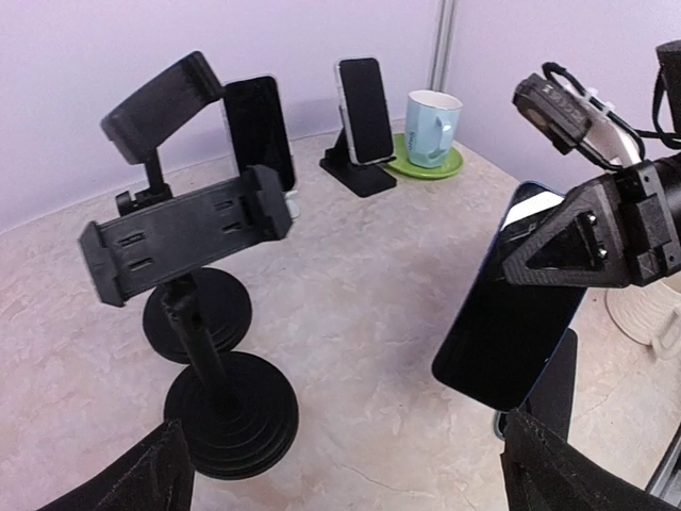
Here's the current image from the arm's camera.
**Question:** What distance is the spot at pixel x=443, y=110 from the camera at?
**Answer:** 0.501 m.

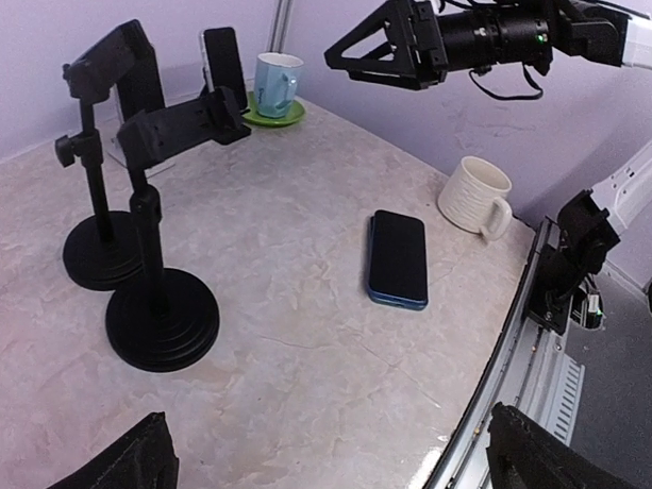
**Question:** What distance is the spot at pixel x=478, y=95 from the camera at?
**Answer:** 0.647 m.

